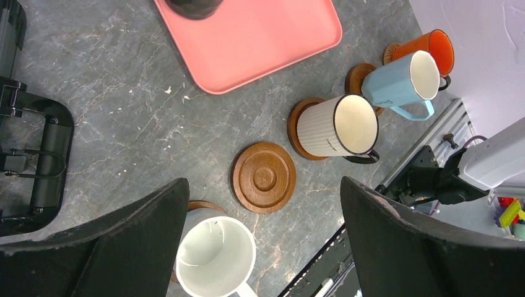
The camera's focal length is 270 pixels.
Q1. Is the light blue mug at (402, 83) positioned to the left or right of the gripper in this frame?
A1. right

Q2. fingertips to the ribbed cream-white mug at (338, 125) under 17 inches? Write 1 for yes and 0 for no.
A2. 1

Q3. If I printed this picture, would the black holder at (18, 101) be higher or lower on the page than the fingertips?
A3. higher

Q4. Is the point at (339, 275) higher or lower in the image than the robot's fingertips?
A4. lower

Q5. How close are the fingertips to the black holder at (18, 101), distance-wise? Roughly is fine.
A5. about 10 inches

